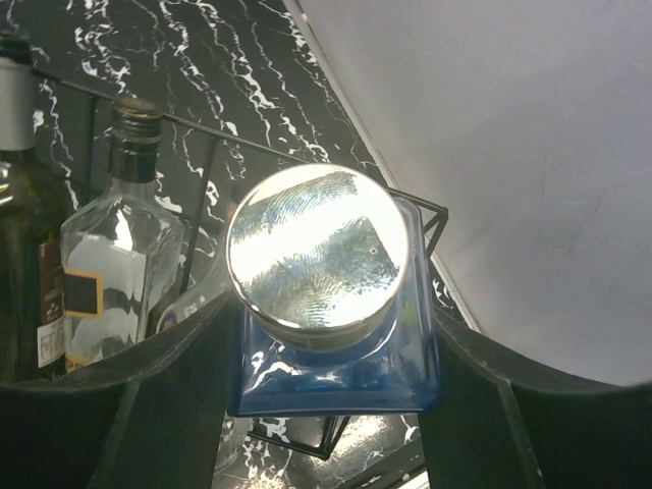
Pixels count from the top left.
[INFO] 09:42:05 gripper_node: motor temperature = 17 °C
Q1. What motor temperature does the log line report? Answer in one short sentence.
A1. The log reports a motor temperature of 17 °C.

Q2. How much distance separates the camera from the spot at pixel [219, 116]?
A2. Roughly 504mm

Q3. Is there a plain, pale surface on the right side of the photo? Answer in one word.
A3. Yes

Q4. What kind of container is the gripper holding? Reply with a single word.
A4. Bottle

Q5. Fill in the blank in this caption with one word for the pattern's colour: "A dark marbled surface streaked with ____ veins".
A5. White

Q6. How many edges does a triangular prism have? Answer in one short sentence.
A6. A triangular prism has nine edges.

